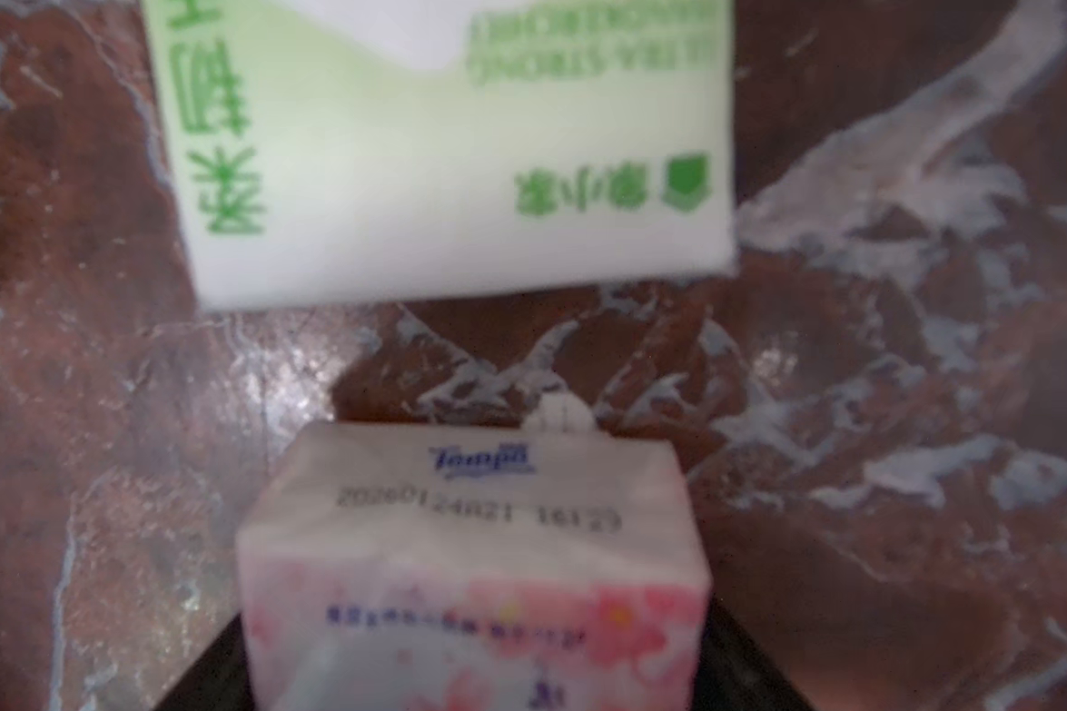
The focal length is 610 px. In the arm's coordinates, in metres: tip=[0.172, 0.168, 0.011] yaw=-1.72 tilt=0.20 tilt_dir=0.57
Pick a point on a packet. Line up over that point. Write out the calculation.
Packet: at (477, 617)
Spot straight below the gripper: (482, 617)
Gap right in the picture ≈ 0.003 m
Gap up in the picture ≈ 0.024 m
Picture right, in the arm's axes = (cos(yaw), sin(yaw)) = (cos(-1.72), sin(-1.72)) = (-0.149, -0.989)
Picture up, in the arm's axes = (-sin(yaw), cos(yaw)) = (0.989, -0.149)
Move = gap right · picture right + gap up · picture up = 0.003 · (-0.149, -0.989) + 0.024 · (0.989, -0.149) = (0.023, -0.007) m
Goal = tip + move = (0.172, 0.168) + (0.023, -0.007) = (0.195, 0.161) m
Distance to move = √(0.023² + (-0.007)²) = 0.024 m
Already lined up (within 0.02 m)? 0.024 ≥ 0.02, so no
